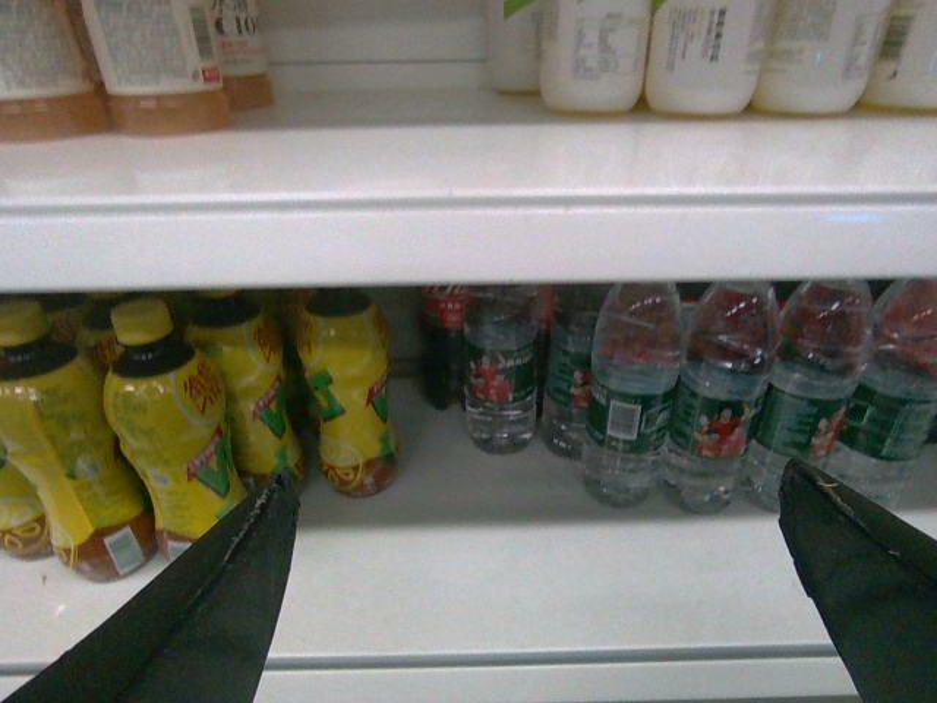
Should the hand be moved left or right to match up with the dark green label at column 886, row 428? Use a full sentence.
Compared with the jaws, the dark green label at column 886, row 428 is off to the right.
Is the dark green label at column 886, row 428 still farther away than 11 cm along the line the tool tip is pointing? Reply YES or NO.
YES.
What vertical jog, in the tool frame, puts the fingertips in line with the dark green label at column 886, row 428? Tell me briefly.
Move 18.2 cm down.
